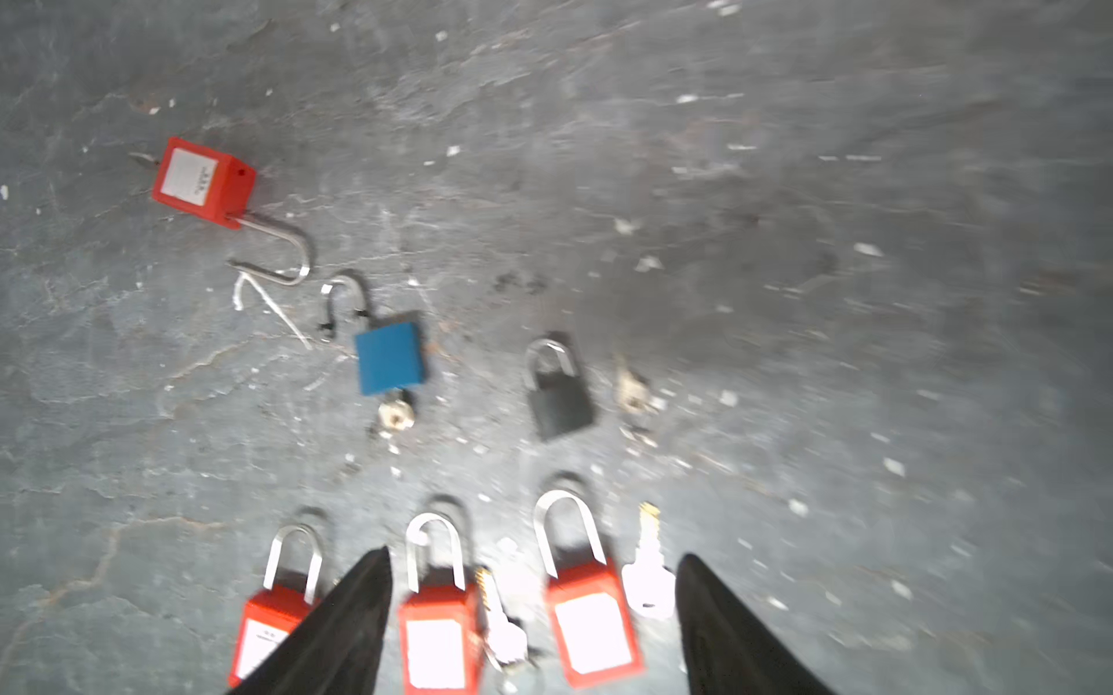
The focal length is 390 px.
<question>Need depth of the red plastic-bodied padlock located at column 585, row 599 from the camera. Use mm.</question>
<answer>Looks like 194 millimetres.</answer>
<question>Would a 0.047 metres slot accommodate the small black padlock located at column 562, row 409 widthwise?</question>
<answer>Yep.</answer>
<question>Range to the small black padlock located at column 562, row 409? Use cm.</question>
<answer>Its depth is about 21.1 centimetres.</answer>
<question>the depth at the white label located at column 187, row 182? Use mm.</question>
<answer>About 237 millimetres.</answer>
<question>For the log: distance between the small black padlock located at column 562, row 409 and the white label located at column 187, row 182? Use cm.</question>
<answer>About 25.8 centimetres, straight-line.</answer>
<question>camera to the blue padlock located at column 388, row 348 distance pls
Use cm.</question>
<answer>The blue padlock located at column 388, row 348 sits about 22.4 centimetres away.</answer>
